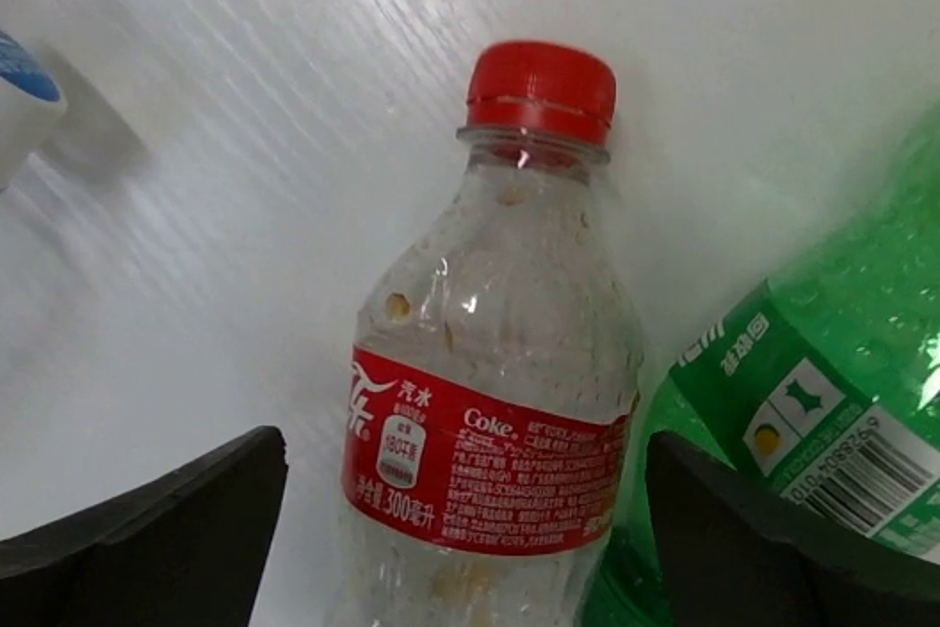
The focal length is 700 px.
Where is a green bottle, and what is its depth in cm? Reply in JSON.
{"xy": [871, 383], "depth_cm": 12.4}
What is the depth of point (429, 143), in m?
0.162
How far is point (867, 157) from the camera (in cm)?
16.3
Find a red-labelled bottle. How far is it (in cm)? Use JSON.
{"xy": [499, 344], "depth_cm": 12.6}
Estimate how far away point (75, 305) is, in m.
0.173
